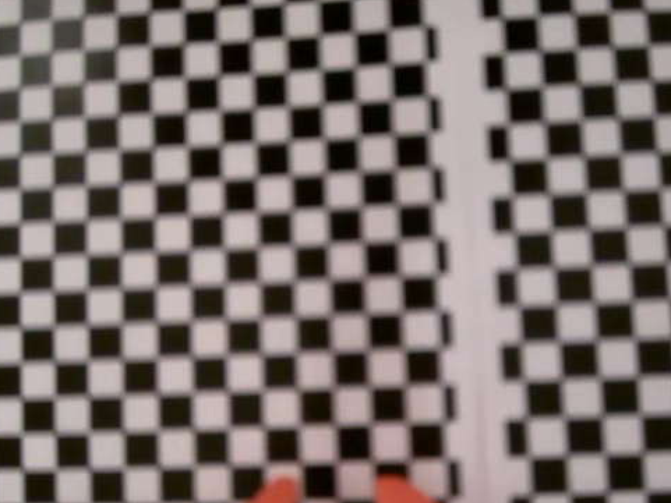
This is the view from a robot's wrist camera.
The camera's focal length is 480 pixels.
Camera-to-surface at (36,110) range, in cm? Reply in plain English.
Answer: 9.3 cm or so.
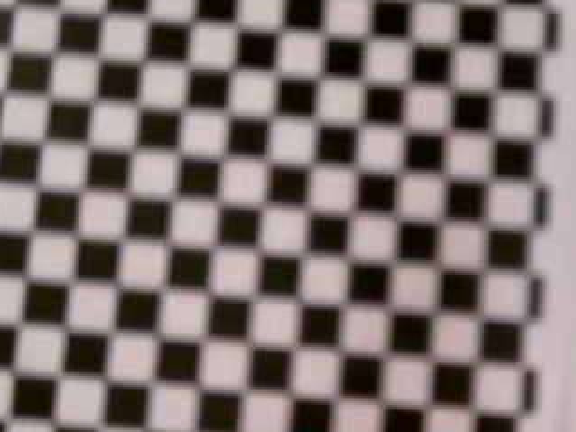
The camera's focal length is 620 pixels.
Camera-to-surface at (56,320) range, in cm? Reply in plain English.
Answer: 9.4 cm or so.
